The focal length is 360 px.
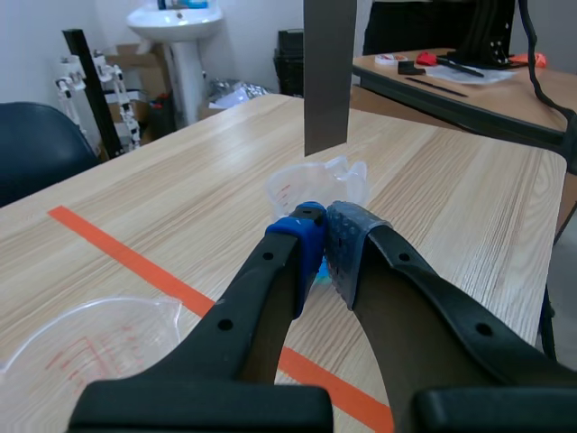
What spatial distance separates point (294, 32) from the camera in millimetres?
2175

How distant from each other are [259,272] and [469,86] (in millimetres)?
901

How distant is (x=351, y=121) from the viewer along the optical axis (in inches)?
26.89

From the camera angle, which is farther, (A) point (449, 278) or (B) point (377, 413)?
(A) point (449, 278)

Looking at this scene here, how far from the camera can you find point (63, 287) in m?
0.342

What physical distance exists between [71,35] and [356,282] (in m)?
1.917

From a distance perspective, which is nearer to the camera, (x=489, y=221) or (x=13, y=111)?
(x=489, y=221)

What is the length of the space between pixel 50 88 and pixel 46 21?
34.4 cm

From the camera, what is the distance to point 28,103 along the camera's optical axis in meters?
0.579

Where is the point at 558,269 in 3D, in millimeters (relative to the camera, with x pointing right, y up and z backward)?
(878, -153, -1154)

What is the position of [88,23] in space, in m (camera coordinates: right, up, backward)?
(-1.243, 1.220, -2.149)

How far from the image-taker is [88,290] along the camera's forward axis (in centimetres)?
34.0

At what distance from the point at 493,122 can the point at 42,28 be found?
2.185 m

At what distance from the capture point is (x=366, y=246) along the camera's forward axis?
3.48 inches

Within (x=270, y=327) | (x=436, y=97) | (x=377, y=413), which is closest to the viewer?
(x=270, y=327)

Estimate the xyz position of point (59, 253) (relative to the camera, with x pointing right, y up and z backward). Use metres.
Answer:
(-0.254, -0.034, -0.383)

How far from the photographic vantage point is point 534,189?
18.72 inches

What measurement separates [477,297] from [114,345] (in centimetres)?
30.4

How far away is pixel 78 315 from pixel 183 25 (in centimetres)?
239.4

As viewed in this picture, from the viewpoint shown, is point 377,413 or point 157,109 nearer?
point 377,413

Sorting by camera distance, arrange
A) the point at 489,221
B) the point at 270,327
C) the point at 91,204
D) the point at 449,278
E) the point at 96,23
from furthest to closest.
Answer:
the point at 96,23 > the point at 91,204 > the point at 489,221 > the point at 449,278 > the point at 270,327

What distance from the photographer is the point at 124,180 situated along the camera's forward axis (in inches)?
20.09

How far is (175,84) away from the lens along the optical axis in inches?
99.08
